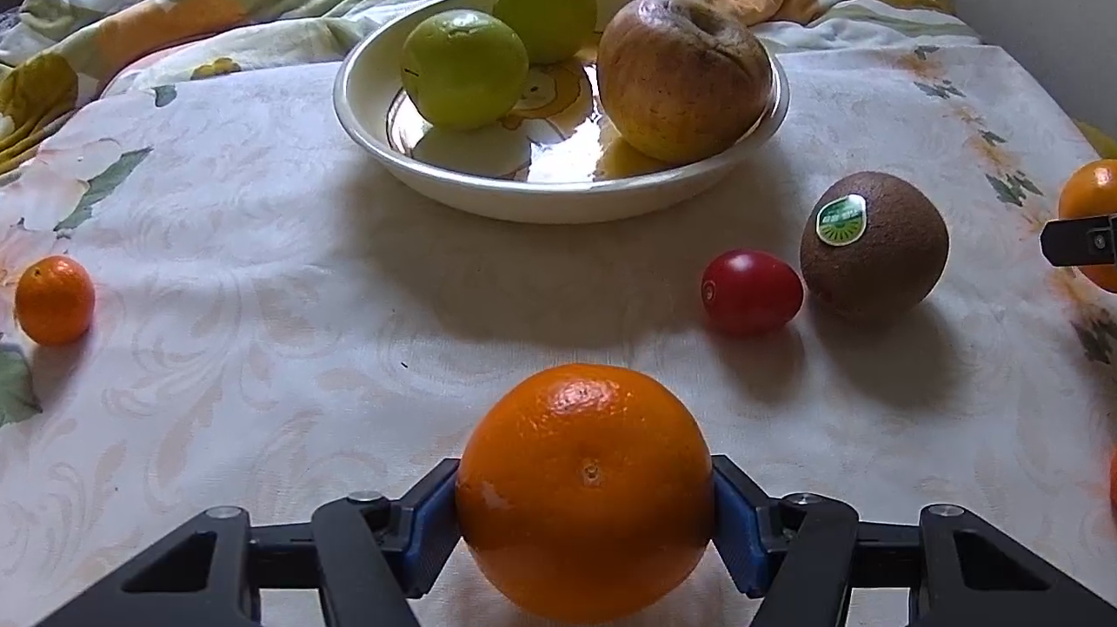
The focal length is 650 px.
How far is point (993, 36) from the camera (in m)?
0.929
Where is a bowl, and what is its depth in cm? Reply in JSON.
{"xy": [554, 162], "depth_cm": 25.8}
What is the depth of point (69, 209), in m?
0.250
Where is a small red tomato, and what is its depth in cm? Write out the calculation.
Position in the image: (752, 292)
Edge pixels: (752, 250), (752, 335)
Size in the image = 335 - 250 = 85 px
True size ~ 2.7 cm
Depth = focal length * true size / size in the image = 650 * 2.7 / 85 = 20.6 cm
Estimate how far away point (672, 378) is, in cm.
19.8
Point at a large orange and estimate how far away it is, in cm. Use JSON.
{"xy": [583, 484], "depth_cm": 11.4}
